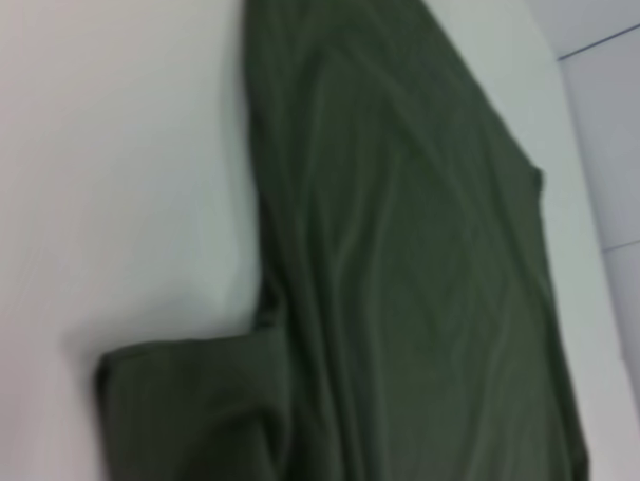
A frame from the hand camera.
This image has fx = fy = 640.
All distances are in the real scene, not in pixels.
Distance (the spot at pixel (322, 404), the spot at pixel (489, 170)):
0.420 m
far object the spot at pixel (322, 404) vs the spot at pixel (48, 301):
the spot at pixel (322, 404)
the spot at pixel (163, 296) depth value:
0.242 m
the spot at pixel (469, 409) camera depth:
0.433 m
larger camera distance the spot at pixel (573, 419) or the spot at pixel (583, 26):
the spot at pixel (583, 26)
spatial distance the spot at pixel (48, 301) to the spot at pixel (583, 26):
1.142 m
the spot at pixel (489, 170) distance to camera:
0.637 m
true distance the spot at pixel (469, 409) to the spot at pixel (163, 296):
0.265 m
